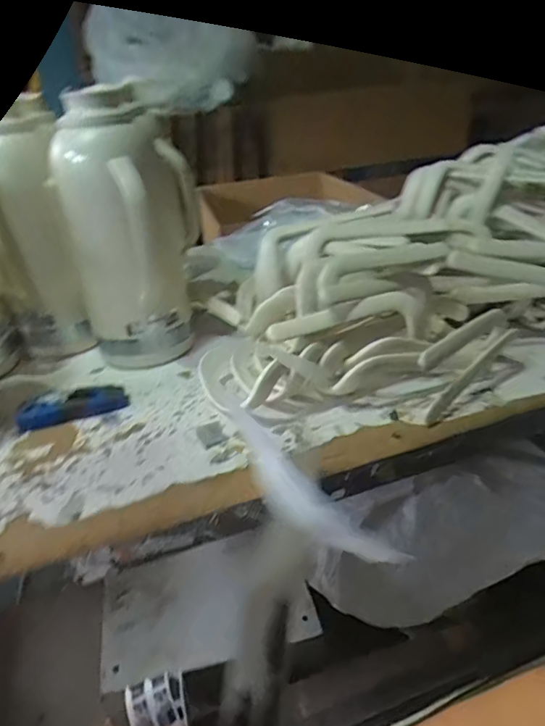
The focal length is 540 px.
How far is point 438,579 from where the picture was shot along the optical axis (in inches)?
33.26

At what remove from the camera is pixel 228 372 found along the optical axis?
73.6 cm

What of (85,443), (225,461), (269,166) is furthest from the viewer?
(269,166)

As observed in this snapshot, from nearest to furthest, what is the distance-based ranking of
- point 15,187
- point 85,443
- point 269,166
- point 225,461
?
point 225,461 < point 85,443 < point 15,187 < point 269,166

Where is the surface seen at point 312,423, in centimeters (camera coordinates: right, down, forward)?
(4.8, 7.3, 64.8)

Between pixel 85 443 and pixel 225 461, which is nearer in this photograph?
pixel 225 461

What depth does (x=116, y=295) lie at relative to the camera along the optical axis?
0.764 meters

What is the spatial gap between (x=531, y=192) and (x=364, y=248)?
0.305m

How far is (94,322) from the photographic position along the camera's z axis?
79.8 centimetres

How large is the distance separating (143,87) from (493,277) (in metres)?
1.929

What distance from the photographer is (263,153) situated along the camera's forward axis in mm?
2207

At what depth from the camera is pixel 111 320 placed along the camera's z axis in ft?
2.586

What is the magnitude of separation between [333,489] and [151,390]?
11.69 inches

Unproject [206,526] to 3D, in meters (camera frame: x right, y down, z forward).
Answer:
(-0.067, 0.167, 0.551)

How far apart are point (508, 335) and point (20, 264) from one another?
26.92 inches

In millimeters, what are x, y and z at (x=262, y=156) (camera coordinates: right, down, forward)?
(-41, -857, 2237)

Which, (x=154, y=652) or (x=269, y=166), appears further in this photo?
(x=269, y=166)

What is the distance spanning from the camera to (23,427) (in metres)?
0.682

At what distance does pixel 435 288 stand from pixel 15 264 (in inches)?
24.05

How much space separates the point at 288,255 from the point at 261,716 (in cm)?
55.1

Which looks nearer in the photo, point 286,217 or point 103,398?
point 103,398

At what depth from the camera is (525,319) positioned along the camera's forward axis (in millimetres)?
842

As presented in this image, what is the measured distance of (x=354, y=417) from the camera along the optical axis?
65.0 cm
